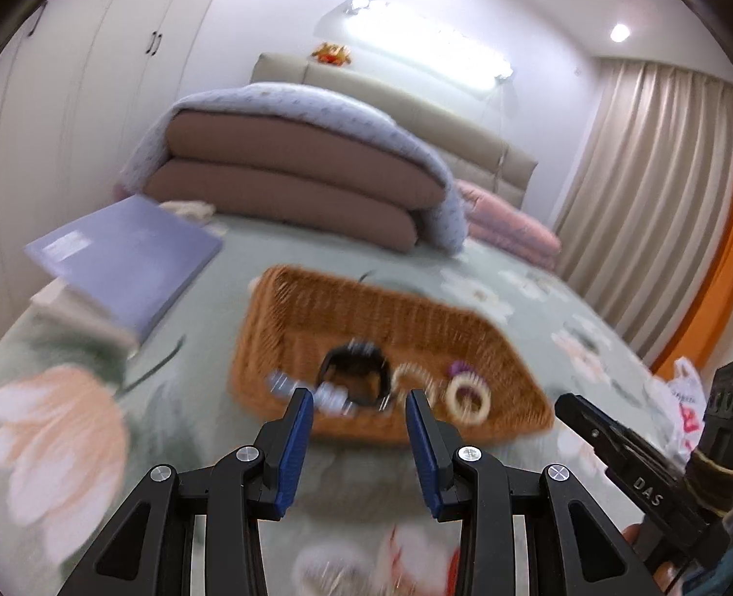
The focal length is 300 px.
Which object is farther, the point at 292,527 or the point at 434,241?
the point at 434,241

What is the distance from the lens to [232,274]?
0.380m

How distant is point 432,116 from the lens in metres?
1.499

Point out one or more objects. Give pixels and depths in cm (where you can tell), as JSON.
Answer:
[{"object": "purple coil tie", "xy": [458, 368]}, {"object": "plastic bag", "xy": [684, 404]}, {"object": "cream coil hair tie", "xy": [470, 397]}, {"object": "black watch", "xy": [356, 377], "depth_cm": 24.3}, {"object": "clear bracelet", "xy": [410, 377]}, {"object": "wicker basket", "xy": [320, 297], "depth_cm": 31.9}]

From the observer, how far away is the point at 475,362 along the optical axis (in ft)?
1.164

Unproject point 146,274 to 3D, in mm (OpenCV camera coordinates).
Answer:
(-244, -31, 269)

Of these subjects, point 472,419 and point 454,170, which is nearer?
point 472,419

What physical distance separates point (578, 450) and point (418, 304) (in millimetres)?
304

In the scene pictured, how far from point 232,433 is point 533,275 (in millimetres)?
1297

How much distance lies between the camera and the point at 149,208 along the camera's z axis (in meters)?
0.356

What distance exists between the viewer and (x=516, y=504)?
0.060m

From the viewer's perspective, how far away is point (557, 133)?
68.68 inches

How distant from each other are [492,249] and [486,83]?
1.321 m

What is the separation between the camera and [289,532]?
0.146m

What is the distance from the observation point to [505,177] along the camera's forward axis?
5.772 ft

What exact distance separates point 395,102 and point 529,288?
1.237m

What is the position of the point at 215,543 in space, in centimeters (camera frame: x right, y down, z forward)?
(-3.1, 5.0, 4.0)

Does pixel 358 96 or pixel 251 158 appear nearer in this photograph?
pixel 251 158
